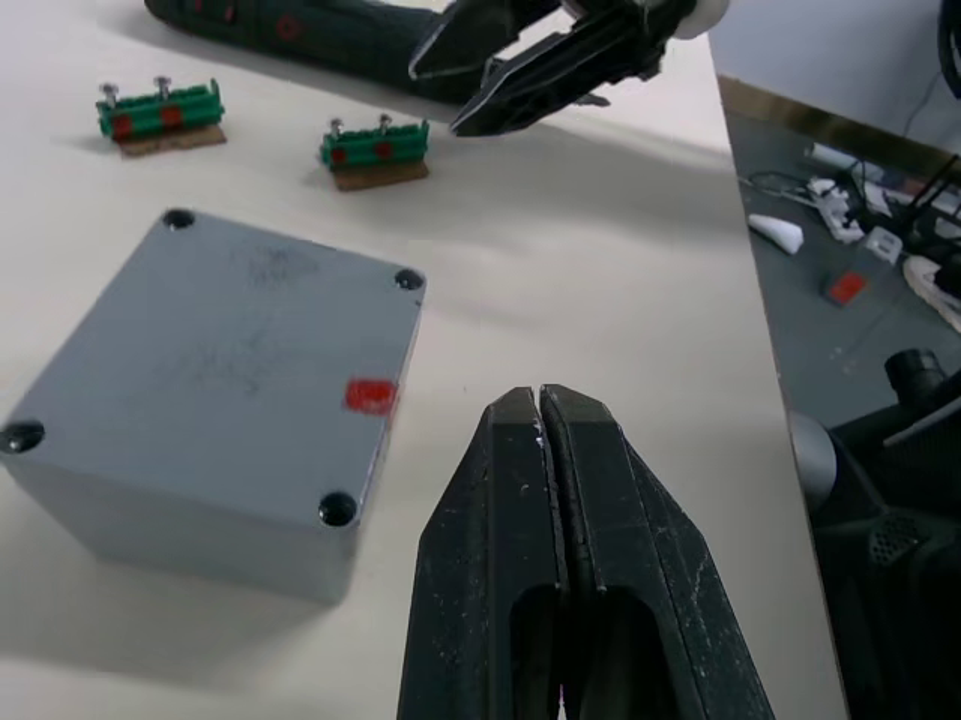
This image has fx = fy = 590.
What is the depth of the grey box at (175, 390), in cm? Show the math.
Actual size: about 6.9 cm
Opposite edges: (54, 358), (385, 446)
Apparent size = sqrt((385 - 54)^2 + (446 - 358)^2) = 342 px
Depth = focal length * actual size / apparent size = 590 * 6.9 / 342 = 11.9 cm
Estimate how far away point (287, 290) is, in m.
0.142
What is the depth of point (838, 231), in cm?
145.0
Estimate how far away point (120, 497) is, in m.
0.112
